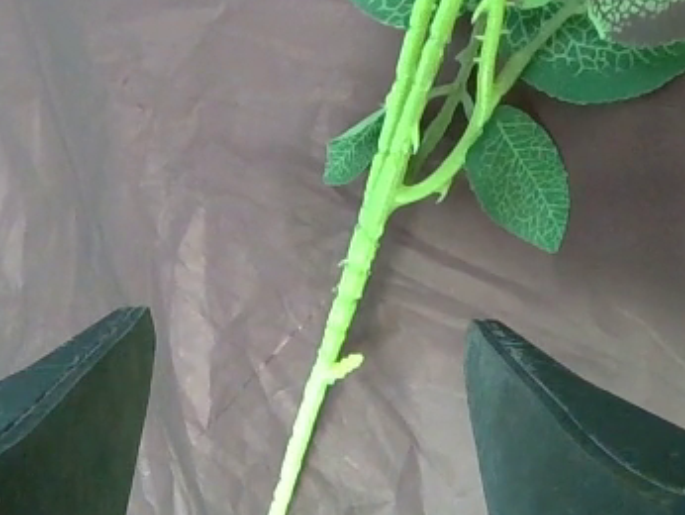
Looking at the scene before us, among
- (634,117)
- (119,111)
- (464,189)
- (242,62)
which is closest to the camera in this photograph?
(634,117)

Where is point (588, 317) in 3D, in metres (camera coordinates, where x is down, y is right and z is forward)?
(0.012, 0.050, 0.160)

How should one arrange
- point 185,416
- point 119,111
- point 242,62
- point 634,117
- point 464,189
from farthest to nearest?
1. point 185,416
2. point 119,111
3. point 242,62
4. point 464,189
5. point 634,117

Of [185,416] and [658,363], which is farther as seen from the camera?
[185,416]

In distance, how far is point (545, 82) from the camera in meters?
0.14

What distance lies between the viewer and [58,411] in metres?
0.10

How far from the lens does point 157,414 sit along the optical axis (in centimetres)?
24.2

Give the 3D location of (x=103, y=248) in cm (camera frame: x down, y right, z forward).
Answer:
(-0.3, -7.2, 23.3)

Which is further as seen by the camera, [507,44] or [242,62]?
[242,62]

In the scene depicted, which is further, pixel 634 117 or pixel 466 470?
pixel 466 470

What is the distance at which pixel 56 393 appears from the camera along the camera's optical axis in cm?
10.1

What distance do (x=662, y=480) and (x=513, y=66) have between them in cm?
8.8

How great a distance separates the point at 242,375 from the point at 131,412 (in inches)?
3.18

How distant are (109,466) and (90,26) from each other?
134 mm

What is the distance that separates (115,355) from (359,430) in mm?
91

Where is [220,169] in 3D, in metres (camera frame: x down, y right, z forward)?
(-0.023, -0.032, 0.200)

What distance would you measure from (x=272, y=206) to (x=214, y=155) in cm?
2.1

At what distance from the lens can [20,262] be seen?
0.842 feet

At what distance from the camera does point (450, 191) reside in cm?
16.8

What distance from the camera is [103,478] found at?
119 mm

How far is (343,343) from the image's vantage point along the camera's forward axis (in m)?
0.20

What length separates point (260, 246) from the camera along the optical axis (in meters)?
0.20

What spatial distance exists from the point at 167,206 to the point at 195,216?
0.01 meters
